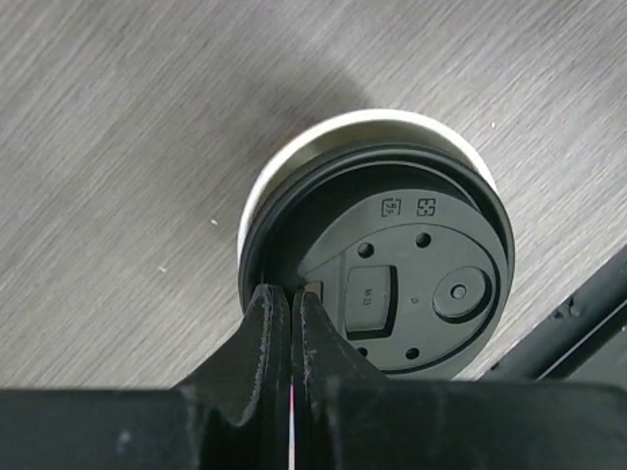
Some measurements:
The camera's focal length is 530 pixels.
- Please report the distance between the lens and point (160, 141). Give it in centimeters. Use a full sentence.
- The camera sees point (160, 141) at a depth of 24.0 cm.
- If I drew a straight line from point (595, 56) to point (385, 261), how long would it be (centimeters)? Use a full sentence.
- Measured in 3D, the distance from point (595, 56) to point (385, 261) is 18.7 cm.
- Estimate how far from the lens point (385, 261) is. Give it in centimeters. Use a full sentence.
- Measured from the camera, point (385, 261) is 15.1 cm away.
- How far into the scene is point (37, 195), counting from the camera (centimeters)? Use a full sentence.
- From where the picture was taken, point (37, 195) is about 23.8 cm away.
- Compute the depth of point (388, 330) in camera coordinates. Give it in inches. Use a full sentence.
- The distance between the lens and point (388, 330) is 6.3 in.
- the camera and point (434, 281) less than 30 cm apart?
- yes
